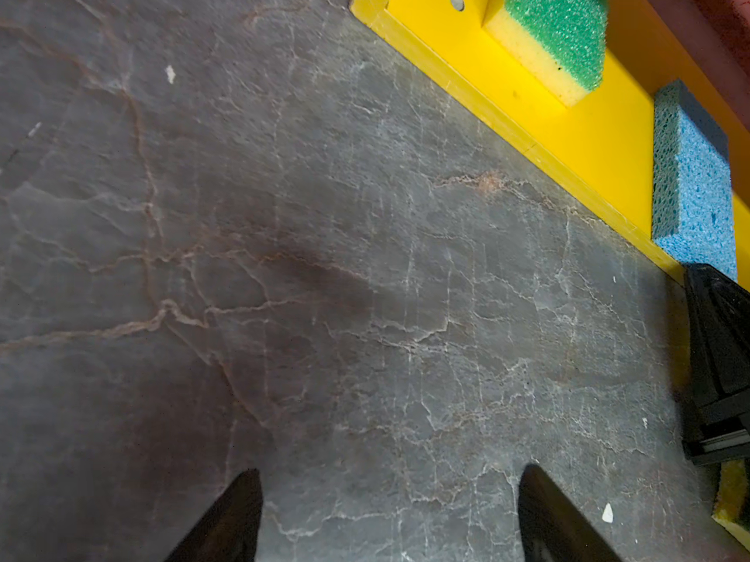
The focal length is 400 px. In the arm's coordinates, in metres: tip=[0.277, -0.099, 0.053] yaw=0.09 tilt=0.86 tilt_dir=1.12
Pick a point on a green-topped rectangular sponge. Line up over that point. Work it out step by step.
Green-topped rectangular sponge: at (556, 2)
Spot straight below the gripper: (315, 457)
Error right in the image ≈ 0.108 m
Error up in the image ≈ 0.197 m
Image right, in the arm's axes = (cos(yaw), sin(yaw)) = (cos(0.09), sin(0.09)) = (0.996, 0.090)
Image up, in the arm's axes = (-sin(yaw), cos(yaw)) = (-0.090, 0.996)
Move = error right × image right + error up × image up = 0.108 × (0.996, 0.090) + 0.197 × (-0.090, 0.996) = (0.090, 0.206) m
New position = tip + move = (0.277, -0.099) + (0.090, 0.206) = (0.367, 0.107) m
Length of the move = √(0.090² + 0.206²) = 0.225 m
Lined up before the move (within 0.02 m)? 0.225 ≥ 0.02, so no
